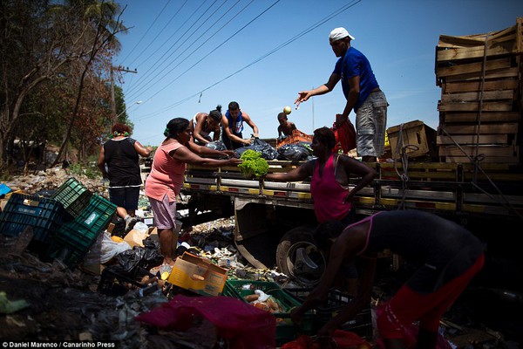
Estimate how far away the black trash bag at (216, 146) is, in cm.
640.2
